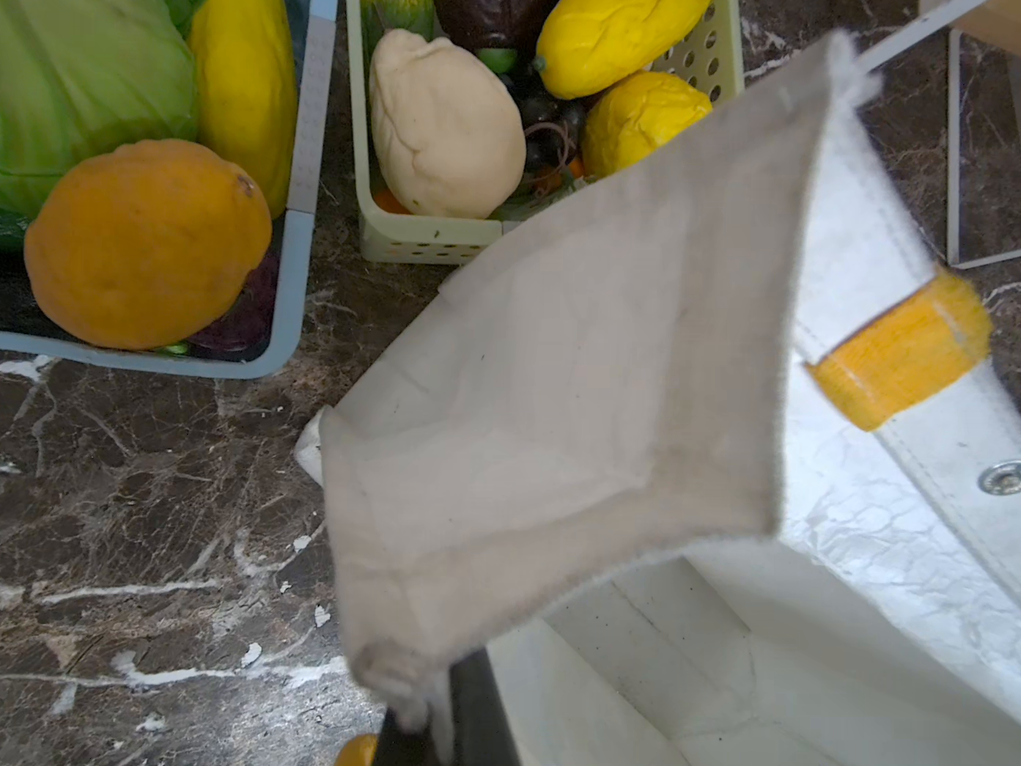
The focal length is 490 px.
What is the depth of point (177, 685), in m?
0.254
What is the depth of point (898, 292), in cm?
10.9
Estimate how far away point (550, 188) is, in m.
0.263
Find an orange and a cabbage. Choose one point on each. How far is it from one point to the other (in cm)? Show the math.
Orange: pixel (146, 245), depth ≈ 15.8 cm
Cabbage: pixel (33, 72), depth ≈ 15.8 cm
Difference in the image plane ≈ 6.3 cm
Depth difference = 15.8 − 15.8 = 0.0 cm
Total distance = √(difference in the image plane² + depth difference²) = √(6.3² + 0.0²) = 6.3 cm
